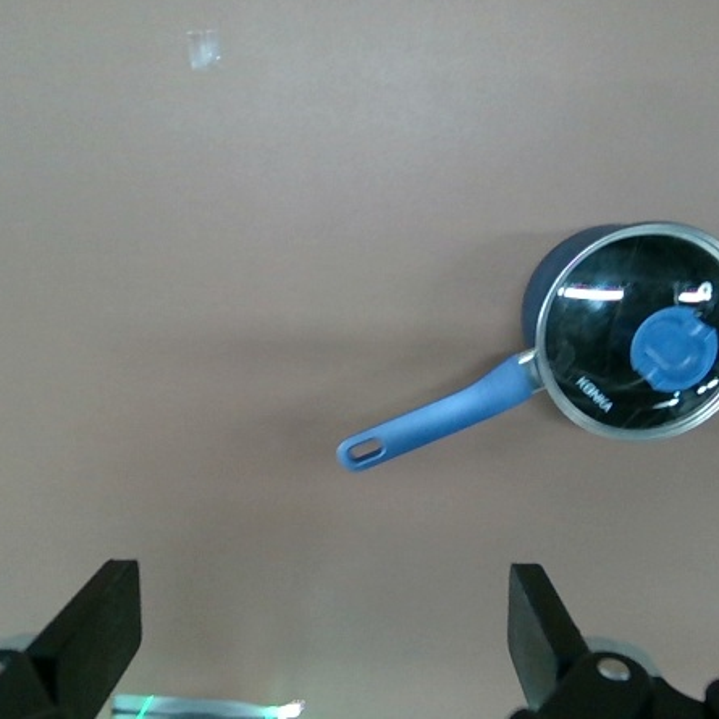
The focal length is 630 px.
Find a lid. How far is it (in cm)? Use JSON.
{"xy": [647, 330], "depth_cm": 44.0}
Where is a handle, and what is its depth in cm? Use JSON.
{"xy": [511, 383], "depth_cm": 49.5}
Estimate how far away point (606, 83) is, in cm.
51.9
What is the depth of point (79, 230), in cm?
54.8
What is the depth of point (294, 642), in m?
0.641
